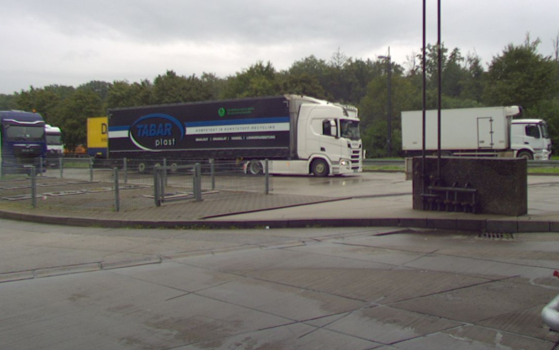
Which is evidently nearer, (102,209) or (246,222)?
(246,222)

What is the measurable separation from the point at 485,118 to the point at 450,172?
27386 mm

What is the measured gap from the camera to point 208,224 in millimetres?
9747

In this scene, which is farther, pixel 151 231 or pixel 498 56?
pixel 498 56

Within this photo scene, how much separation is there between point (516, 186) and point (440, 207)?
1.48 m

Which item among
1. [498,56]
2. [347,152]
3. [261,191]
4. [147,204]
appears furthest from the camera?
[498,56]

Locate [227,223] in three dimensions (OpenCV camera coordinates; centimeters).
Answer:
(-95, 86, 972)

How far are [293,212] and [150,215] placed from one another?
9.54 ft

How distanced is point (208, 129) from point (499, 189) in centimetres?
2106

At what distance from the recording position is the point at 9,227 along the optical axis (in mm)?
10856

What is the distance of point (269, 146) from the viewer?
26905mm

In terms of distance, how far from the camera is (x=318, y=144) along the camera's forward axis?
25428 mm

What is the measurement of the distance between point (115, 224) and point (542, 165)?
2423 cm

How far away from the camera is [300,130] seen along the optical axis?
25916 millimetres

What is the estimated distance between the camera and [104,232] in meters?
10.00

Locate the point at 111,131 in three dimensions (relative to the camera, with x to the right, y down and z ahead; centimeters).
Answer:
(-1048, -266, 3323)

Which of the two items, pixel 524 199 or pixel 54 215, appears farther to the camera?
pixel 54 215

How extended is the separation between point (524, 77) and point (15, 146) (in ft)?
120

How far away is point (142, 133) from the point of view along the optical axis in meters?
31.8

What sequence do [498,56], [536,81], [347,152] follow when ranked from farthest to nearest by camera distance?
[498,56] > [536,81] > [347,152]

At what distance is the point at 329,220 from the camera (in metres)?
9.58

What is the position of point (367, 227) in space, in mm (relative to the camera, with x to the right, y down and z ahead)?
(1584, 916, 9400)

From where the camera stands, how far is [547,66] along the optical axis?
1645 inches
